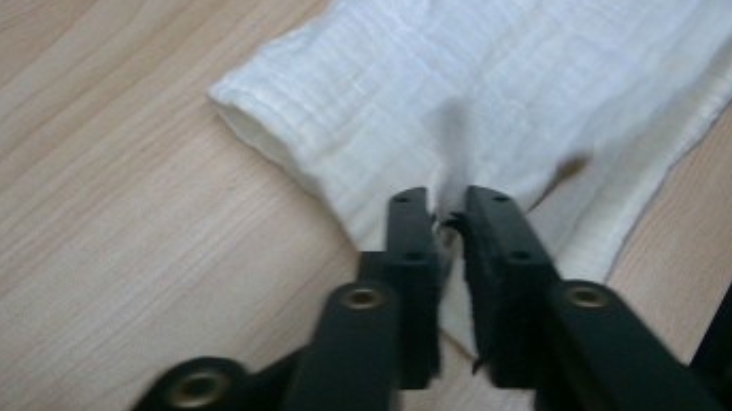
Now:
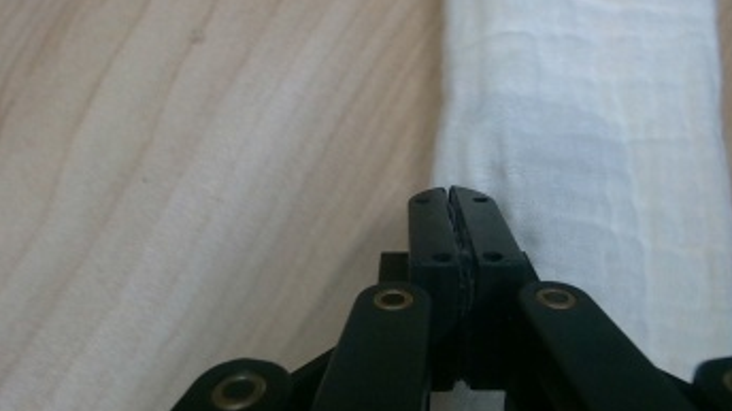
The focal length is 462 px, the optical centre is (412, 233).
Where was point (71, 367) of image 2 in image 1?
[123, 93]
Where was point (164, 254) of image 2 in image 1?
[191, 50]
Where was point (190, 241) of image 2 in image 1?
[208, 47]
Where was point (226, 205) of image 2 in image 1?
[234, 34]
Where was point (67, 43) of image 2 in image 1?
out of view
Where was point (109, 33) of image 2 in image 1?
out of view
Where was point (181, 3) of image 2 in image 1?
out of view
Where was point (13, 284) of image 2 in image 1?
[104, 48]
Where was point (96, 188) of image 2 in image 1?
[162, 12]
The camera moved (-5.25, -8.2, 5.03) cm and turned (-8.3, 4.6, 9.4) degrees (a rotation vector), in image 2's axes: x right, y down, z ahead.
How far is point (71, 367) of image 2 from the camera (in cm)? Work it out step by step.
Match in image 1: (123, 93)
Lens distortion: small
Without the rotation = (123, 93) rotated by (8.3, -4.6, -9.4) degrees = (24, 65)
Shift in y = 65 - 367 = -302 px
Pixels from centre = 65 - 233 = -168 px
Depth = (focal length * move down - pixels from centre * move ahead) / shift = (462 * (-8.2) - (-168) * 5.03) / (-302) = (-3788.4 - (-845.04)) / (-302) = -2943.36 / (-302) = 9.7 cm
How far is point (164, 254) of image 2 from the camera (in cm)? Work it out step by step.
Match in image 1: (191, 50)
Lens distortion: small
Without the rotation = (191, 50) rotated by (8.3, -4.6, -9.4) degrees = (90, 4)
Shift in y = 4 - 254 = -250 px
Pixels from centre = 4 - 233 = -229 px
Depth = (focal length * move down - pixels from centre * move ahead) / shift = (462 * (-8.2) - (-229) * 5.03) / (-250) = (-3788.4 - (-1151.87)) / (-250) = -2636.53 / (-250) = 10.5 cm
